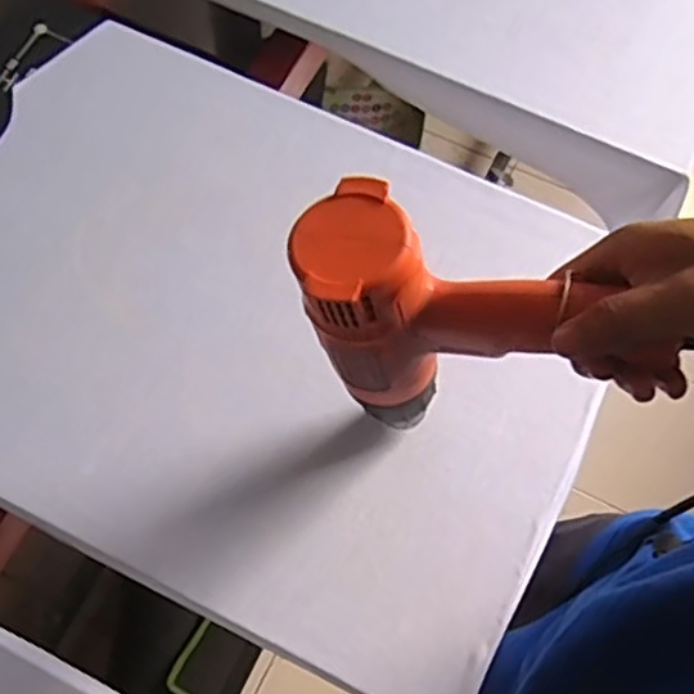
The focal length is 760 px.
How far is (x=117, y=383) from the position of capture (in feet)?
1.871

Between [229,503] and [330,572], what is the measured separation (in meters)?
0.087

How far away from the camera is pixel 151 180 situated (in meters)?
0.647

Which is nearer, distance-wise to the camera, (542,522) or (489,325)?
(489,325)

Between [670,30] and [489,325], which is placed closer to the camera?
[489,325]

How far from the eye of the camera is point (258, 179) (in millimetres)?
653

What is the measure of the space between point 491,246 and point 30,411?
15.54 inches

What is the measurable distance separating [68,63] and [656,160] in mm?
512

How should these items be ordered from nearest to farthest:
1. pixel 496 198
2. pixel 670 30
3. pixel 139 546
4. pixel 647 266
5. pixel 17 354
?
pixel 647 266 < pixel 139 546 < pixel 17 354 < pixel 496 198 < pixel 670 30

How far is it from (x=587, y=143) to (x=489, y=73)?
10.8 centimetres

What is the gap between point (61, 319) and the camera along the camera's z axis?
59.0 cm

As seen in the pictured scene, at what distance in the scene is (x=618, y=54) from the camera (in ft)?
2.394

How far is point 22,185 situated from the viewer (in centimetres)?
63.1

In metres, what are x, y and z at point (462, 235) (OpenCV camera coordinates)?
(0.098, -0.094, 0.664)

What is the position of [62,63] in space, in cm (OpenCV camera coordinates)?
(-25.0, -24.7, 67.7)

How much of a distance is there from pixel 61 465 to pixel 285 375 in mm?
176

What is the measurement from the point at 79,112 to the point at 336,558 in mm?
435

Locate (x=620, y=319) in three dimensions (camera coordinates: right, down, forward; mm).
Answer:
(117, -11, 334)

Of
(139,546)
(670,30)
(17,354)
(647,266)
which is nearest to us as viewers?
(647,266)

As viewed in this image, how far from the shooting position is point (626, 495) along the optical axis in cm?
144.3

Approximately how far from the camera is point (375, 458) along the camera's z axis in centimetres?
55.3

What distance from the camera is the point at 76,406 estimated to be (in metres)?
0.560

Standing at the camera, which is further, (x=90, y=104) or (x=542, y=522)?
(x=90, y=104)
